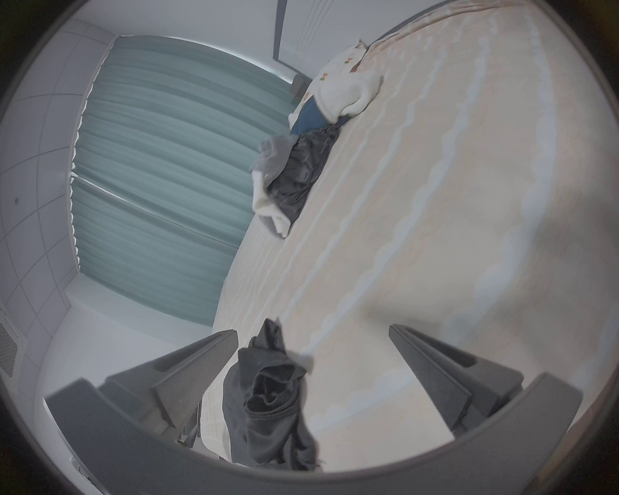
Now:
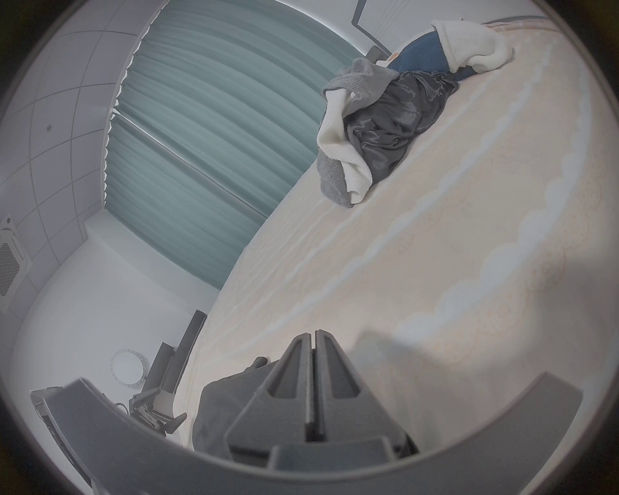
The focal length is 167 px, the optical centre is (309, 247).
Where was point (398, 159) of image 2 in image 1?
[301, 206]
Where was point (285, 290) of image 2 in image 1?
[259, 298]
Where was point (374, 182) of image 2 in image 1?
[291, 223]
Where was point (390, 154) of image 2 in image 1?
[297, 204]
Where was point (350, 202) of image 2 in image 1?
[282, 237]
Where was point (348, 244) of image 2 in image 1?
[282, 263]
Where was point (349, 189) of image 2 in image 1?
[278, 232]
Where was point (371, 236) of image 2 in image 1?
[290, 257]
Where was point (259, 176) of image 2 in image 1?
[221, 212]
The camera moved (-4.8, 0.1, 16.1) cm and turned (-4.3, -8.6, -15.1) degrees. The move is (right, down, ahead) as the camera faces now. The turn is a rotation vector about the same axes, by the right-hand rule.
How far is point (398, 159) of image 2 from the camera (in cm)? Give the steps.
In image 1: (301, 206)
Lens distortion: too large to triangulate
Estimated depth ~ 17.4 cm
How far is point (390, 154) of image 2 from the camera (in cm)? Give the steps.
In image 1: (297, 204)
Lens distortion: too large to triangulate
Estimated depth ~ 17.1 cm
